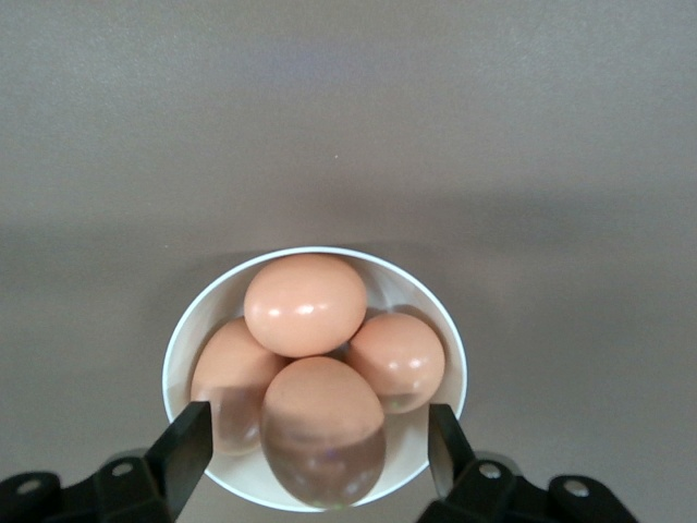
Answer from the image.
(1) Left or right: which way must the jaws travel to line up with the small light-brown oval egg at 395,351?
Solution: Right, no doubt.
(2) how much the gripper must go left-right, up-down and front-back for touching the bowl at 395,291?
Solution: Travel 3 centimetres right, 4 centimetres up and 3 centimetres forward.
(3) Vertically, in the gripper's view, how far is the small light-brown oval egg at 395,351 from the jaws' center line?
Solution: Roughly 2 centimetres up.
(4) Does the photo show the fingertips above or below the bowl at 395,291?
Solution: In the photo, the fingertips are below the bowl at 395,291.
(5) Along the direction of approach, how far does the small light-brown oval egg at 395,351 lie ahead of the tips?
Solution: The small light-brown oval egg at 395,351 is 1 centimetre ahead.
